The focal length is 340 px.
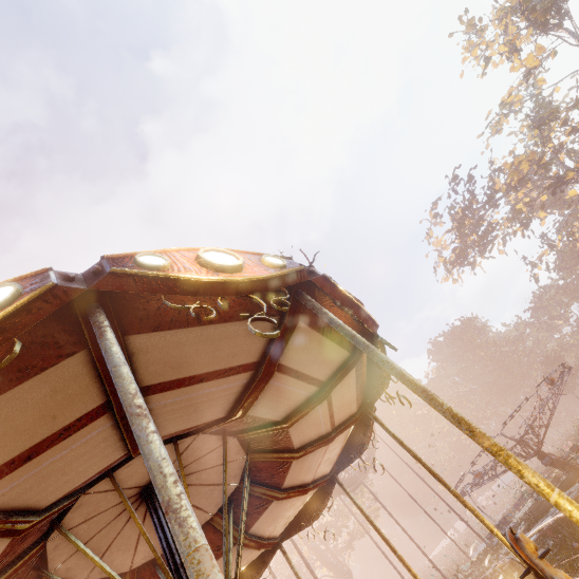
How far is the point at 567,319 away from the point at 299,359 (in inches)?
3635

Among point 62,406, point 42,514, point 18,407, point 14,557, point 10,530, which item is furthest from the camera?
point 14,557

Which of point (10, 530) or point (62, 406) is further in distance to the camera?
point (10, 530)

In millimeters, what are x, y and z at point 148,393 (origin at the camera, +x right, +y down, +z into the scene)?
(-1235, 919, 2893)

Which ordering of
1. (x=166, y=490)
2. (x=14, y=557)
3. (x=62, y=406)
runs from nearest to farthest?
(x=166, y=490) < (x=62, y=406) < (x=14, y=557)

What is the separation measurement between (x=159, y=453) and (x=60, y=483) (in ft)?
7.26

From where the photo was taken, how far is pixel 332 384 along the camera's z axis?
478 cm

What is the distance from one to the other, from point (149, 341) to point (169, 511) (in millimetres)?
1649

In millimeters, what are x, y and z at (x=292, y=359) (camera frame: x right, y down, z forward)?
(29, 850, 3986)

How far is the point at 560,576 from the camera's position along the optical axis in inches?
96.1

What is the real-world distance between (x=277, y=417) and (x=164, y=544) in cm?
211

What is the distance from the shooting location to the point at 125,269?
90.4 inches

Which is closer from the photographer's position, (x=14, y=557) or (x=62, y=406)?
(x=62, y=406)

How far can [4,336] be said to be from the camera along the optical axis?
1936 millimetres

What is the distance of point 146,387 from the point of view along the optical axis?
2866 mm

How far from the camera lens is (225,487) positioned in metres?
4.17

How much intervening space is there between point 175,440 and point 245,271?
8.16 ft

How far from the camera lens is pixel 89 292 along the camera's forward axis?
2324mm

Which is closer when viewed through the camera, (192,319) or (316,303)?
(192,319)

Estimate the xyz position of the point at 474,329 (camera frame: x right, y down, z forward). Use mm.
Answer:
(39876, 8798, 72966)

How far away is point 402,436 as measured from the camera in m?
71.7

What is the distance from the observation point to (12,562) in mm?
3235

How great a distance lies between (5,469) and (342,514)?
3759 cm
